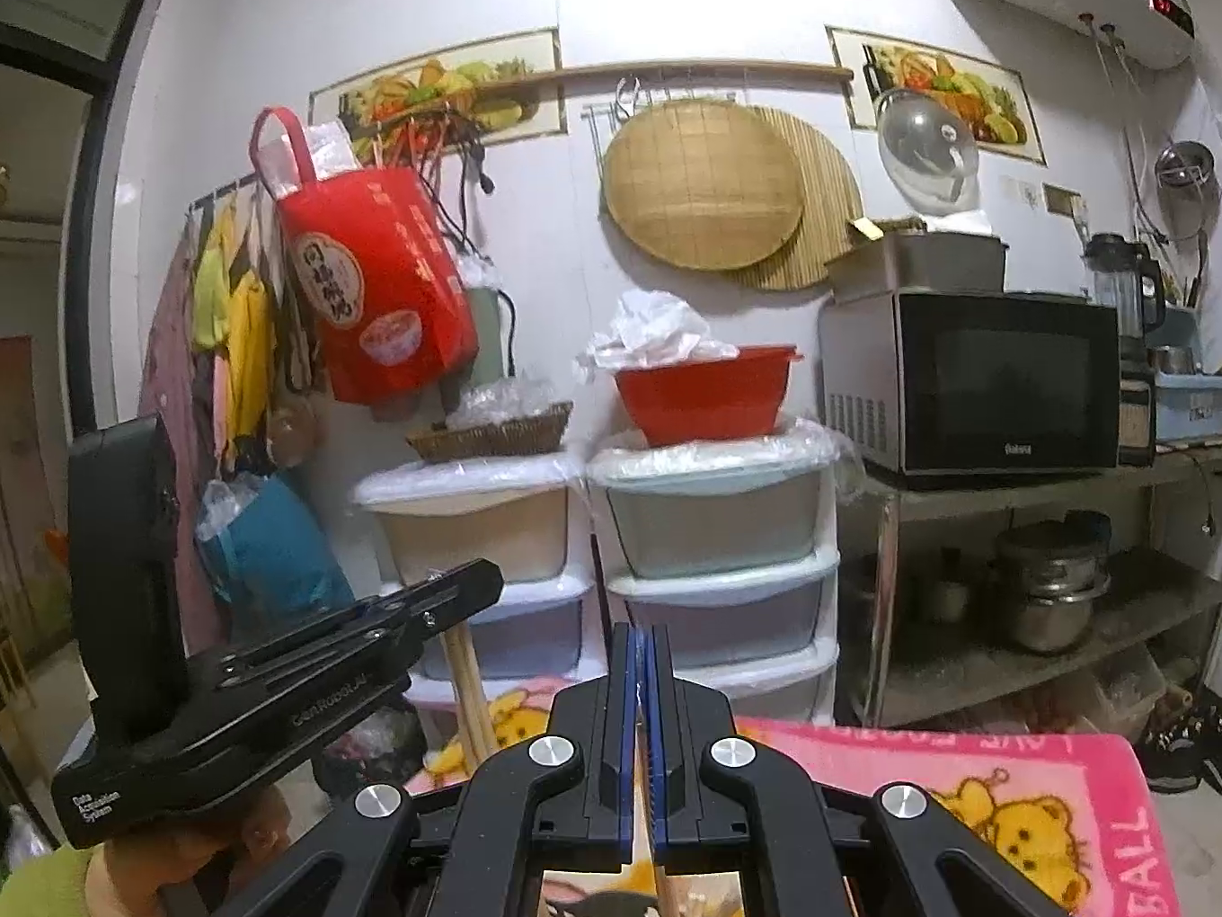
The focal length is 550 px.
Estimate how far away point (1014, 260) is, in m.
0.972
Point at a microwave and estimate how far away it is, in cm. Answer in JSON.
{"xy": [940, 383], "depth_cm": 66.7}
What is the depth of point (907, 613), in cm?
103.0
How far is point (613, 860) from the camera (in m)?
0.067
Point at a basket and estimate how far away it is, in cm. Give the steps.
Location: (541, 431)
Opposite edges: (420, 456), (566, 425)
Span in pixels = sqrt((566 - 420)**2 + (456 - 425)**2) = 149 px
True span ~ 22.3 cm
Distance from the camera = focal length * true span / span in pixels = 550 * 22.3 / 149 = 82.3 cm
